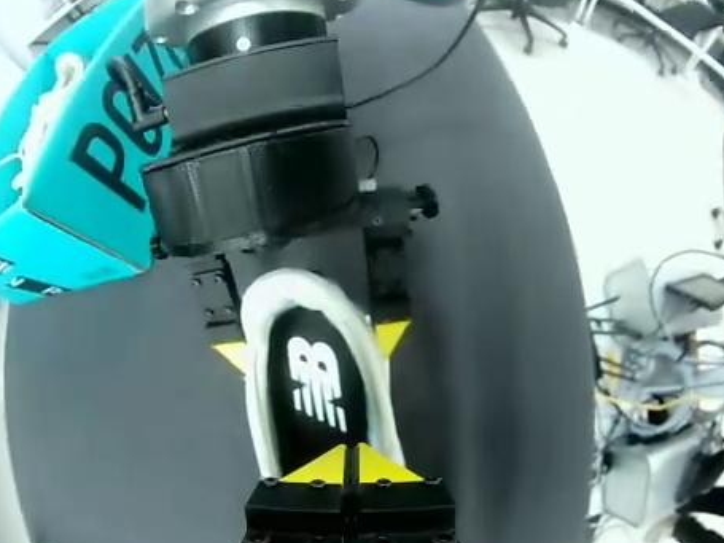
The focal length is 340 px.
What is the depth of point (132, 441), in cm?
24.6
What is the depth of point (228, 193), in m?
0.077
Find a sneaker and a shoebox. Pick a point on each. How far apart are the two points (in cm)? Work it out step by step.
Sneaker: at (315, 389), depth ~ 20.1 cm
Shoebox: at (75, 230), depth ~ 17.3 cm
Offset in the image plane ~ 20.8 cm
Depth offset = 20.1 - 17.3 = 2.8 cm
Straight-line distance = sqrt(offset in the image plane**2 + depth offset**2) = sqrt(20.8**2 + 2.8**2) = 21.0 cm
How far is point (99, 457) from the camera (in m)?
0.245
